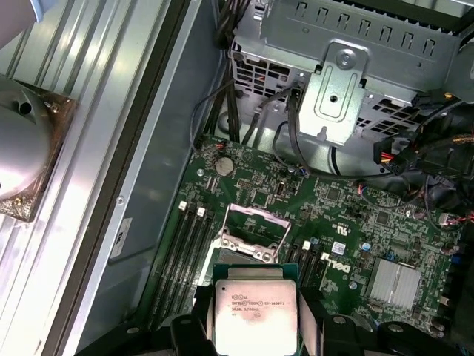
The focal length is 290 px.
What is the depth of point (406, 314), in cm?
30.6
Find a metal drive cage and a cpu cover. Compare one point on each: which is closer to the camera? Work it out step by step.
Metal drive cage: at (341, 82), depth ≈ 24.7 cm
Cpu cover: at (252, 234), depth ≈ 32.0 cm
Compare the depths: 24.7 < 32.0
Closer to the camera: metal drive cage
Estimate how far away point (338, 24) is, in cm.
25.2
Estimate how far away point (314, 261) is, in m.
0.311
